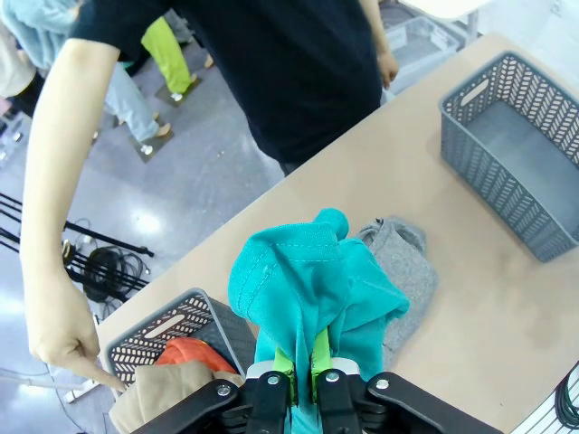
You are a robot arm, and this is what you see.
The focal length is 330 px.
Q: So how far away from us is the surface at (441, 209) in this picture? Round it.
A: 50 cm
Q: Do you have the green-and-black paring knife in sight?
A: No
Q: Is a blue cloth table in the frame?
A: No
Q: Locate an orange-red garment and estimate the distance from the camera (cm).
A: (185, 353), 47 cm
